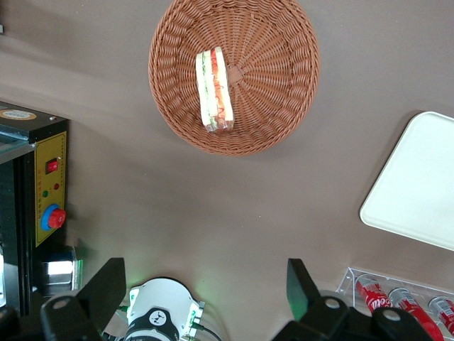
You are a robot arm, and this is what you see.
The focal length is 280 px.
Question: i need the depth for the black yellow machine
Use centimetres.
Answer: ~47.2 cm.

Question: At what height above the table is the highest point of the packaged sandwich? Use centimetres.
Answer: ~13.0 cm.

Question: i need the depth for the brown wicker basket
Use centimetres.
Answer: ~49.2 cm.

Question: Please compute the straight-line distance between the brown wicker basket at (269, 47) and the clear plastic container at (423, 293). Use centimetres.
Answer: ~70.6 cm.

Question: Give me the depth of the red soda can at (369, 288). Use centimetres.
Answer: ~64.4 cm.

